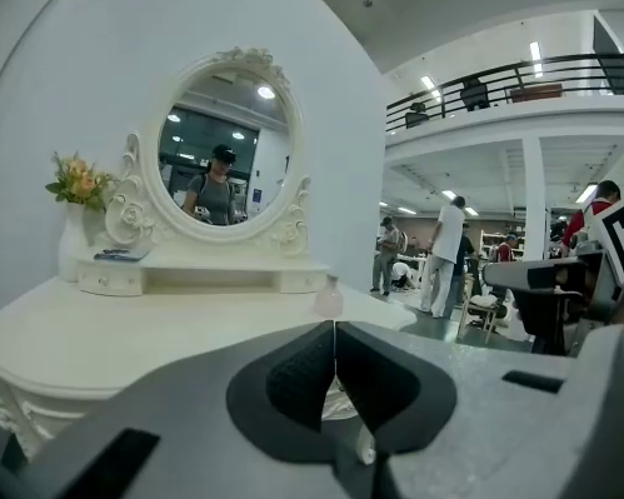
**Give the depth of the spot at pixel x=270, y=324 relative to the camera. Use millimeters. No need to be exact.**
401 millimetres.

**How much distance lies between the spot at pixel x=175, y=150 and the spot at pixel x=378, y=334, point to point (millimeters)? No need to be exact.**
686 millimetres.

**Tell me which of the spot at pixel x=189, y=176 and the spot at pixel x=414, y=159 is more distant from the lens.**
The spot at pixel x=414, y=159.

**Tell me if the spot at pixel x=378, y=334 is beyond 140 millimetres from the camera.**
No.

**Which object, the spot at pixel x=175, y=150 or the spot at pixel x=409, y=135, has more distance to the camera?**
The spot at pixel x=409, y=135.

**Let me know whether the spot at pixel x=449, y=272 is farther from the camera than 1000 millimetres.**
Yes.

